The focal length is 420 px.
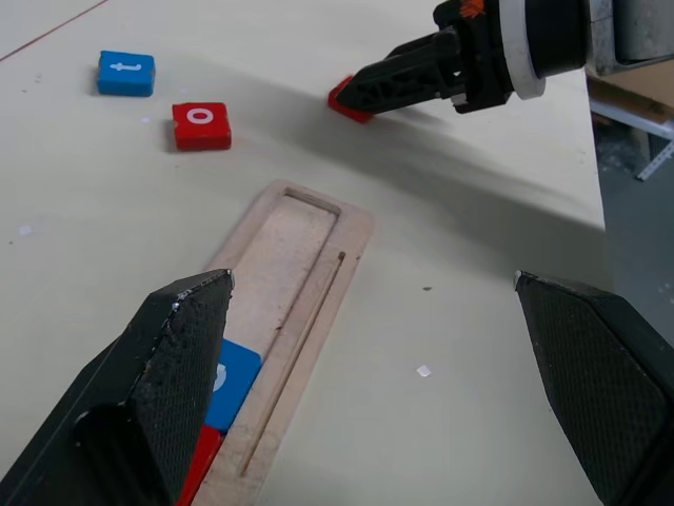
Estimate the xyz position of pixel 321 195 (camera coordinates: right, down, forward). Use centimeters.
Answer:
(-0.8, -3.1, 21.8)

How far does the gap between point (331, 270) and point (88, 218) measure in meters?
0.110

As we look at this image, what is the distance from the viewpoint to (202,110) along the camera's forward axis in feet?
0.757

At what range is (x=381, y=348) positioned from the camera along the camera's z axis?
7.01 inches

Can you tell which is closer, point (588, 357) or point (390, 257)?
point (588, 357)

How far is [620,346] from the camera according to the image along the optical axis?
65 mm

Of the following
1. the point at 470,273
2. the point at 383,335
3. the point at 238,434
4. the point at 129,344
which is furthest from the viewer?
the point at 470,273

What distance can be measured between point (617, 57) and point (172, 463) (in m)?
0.233

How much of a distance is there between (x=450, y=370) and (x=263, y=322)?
0.082 m

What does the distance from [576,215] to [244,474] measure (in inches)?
9.33

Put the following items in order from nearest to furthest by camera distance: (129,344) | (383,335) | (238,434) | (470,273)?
(129,344) < (238,434) < (383,335) < (470,273)

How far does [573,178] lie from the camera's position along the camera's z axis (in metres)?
0.280

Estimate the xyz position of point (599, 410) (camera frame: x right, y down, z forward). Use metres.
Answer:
(0.045, 0.027, 0.070)

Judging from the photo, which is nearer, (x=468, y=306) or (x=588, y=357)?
(x=588, y=357)

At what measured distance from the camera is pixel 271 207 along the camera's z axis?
0.681 feet

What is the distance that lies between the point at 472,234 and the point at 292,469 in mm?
150

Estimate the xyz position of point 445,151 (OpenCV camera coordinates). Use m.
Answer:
(0.070, -0.066, 0.266)

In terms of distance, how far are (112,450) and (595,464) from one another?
7.8 centimetres

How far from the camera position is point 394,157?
25.1cm

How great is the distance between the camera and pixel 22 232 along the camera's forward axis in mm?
172

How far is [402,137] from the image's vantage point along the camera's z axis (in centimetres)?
26.4

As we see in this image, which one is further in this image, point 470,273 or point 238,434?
point 470,273

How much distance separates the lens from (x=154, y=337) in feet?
0.214
